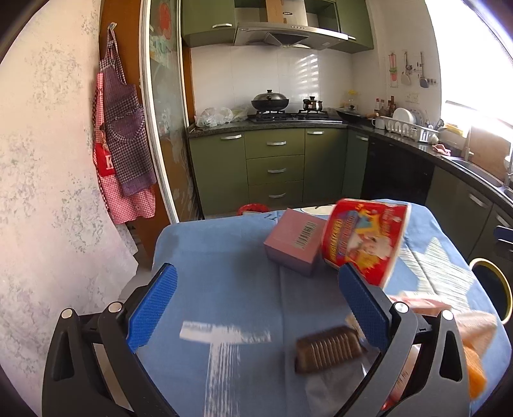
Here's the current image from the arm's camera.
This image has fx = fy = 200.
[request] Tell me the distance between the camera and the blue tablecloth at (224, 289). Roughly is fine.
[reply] 27 centimeters
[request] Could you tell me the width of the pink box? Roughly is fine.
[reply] 8 centimeters
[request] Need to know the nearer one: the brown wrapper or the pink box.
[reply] The brown wrapper
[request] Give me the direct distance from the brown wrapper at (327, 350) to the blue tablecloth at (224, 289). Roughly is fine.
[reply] 18 centimeters
